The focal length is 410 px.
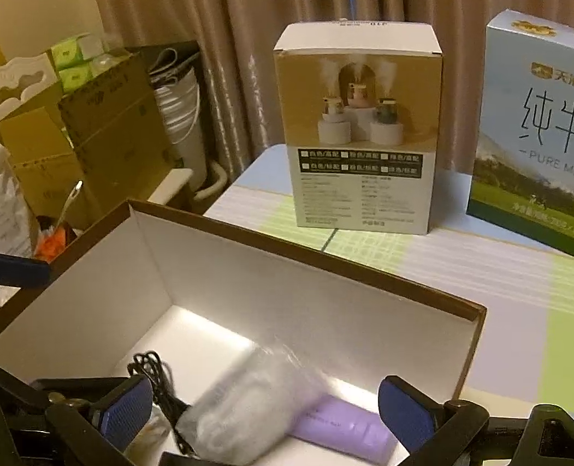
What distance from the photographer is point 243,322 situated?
291 millimetres

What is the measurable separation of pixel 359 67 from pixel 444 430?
0.271 m

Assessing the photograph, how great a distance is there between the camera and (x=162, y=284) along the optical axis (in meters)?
0.321

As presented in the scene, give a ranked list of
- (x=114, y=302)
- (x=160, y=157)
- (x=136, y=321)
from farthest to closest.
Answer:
(x=160, y=157)
(x=136, y=321)
(x=114, y=302)

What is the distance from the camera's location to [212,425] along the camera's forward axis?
21.4 cm

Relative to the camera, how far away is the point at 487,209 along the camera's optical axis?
37.2 centimetres

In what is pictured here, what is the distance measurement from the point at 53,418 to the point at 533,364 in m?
0.305

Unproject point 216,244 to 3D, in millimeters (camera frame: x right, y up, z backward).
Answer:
(-43, -7, -248)

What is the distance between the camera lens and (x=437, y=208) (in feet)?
1.326

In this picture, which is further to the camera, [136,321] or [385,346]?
[136,321]

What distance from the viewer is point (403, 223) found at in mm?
374

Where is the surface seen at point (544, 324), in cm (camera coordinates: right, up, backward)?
(21.2, -6.8, -28.0)

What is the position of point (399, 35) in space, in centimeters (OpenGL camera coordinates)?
(9.2, 16.4, -29.8)

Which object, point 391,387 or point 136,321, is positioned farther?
point 136,321

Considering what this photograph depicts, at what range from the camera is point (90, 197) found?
34.97 inches

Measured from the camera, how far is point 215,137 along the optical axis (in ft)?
4.913

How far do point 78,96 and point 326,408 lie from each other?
0.874 metres

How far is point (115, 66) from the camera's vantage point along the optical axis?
0.926 meters

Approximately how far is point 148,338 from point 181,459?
0.138 meters

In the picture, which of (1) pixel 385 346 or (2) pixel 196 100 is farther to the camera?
(2) pixel 196 100

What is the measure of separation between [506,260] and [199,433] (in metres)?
0.299

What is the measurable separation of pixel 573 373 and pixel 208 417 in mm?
267

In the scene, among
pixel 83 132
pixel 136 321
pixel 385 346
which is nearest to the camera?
pixel 385 346
